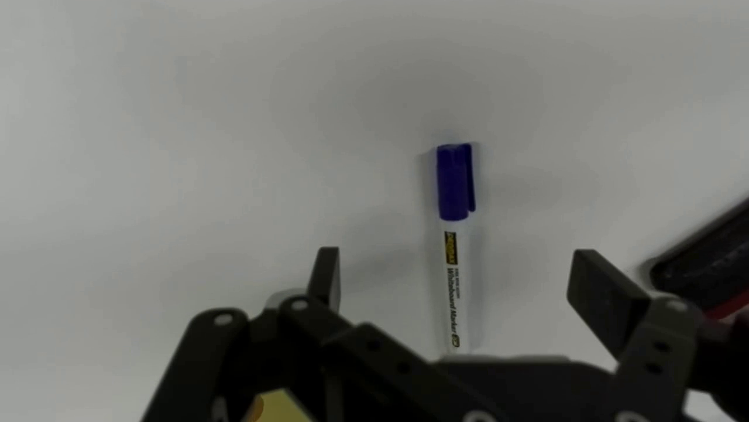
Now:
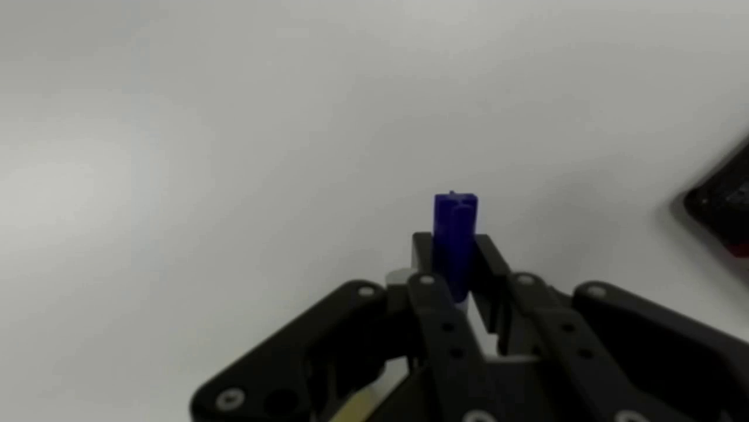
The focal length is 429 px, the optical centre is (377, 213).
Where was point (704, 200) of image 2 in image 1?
[668, 275]
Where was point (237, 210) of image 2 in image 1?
[221, 229]
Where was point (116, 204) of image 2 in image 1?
[79, 208]
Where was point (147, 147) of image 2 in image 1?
[119, 153]
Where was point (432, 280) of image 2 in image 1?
on the gripper
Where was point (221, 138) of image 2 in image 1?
[208, 154]
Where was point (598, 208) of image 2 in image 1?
hidden
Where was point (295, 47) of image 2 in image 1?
[303, 69]
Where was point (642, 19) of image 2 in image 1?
[658, 99]
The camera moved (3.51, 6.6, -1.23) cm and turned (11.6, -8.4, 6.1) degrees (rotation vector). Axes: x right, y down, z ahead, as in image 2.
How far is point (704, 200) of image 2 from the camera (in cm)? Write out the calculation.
In image 1: (668, 275)
Lens distortion: small
Without the rotation = (668, 275) rotated by (-11.6, 8.4, -6.1) degrees = (800, 340)
Shift in y = 340 - 200 = 140 px
Pixels from centre = 340 - 213 = 127 px
Depth = (focal length · move down - pixels from centre · move ahead) / shift = (429 · 6.6 - 127 · (-1.23)) / 140 = (2831.4 - (-156.21)) / 140 = 2987.61 / 140 = 21.3 cm
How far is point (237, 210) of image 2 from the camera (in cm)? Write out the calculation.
In image 1: (221, 229)
Lens distortion: small
Without the rotation = (221, 229) rotated by (-11.6, 8.4, -6.1) degrees = (293, 329)
Shift in y = 329 - 210 = 119 px
Pixels from centre = 329 - 213 = 116 px
Depth = (focal length · move down - pixels from centre · move ahead) / shift = (429 · 6.6 - 116 · (-1.23)) / 119 = (2831.4 - (-142.68)) / 119 = 2974.08 / 119 = 25.0 cm
